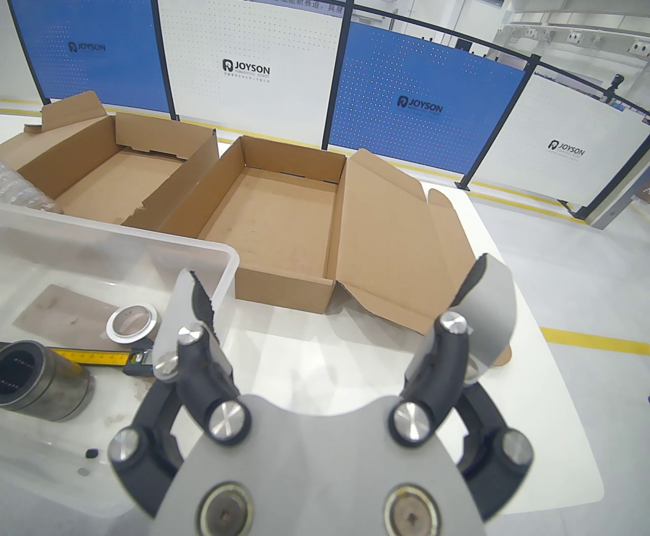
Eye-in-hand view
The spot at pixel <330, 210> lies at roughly 18.0 inches from the camera.
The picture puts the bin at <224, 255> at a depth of 9.2 inches.
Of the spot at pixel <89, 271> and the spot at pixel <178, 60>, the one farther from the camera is the spot at pixel <178, 60>.
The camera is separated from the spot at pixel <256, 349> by 10.6 inches.
